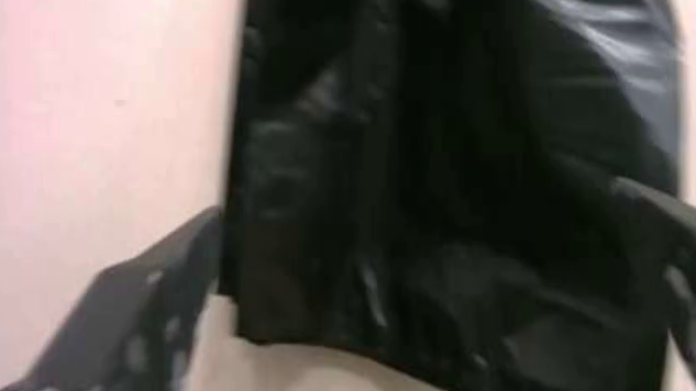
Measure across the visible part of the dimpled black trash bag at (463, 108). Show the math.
Actual size ≈ 29.8 cm
Edges: (238, 92), (678, 125)
Apparent size = √((678 - 238)² + (125 - 92)²) = 441 px
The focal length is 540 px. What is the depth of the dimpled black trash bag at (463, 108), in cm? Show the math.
Depth = focal length · actual size / apparent size = 540 · 29.8 / 441 = 36.5 cm
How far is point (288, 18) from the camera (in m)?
0.390
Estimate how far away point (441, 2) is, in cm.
36.3
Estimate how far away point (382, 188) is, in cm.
40.1
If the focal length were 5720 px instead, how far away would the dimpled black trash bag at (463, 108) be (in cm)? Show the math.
Depth = focal length · actual size / apparent size = 5720 · 29.8 / 441 = 386.5 cm
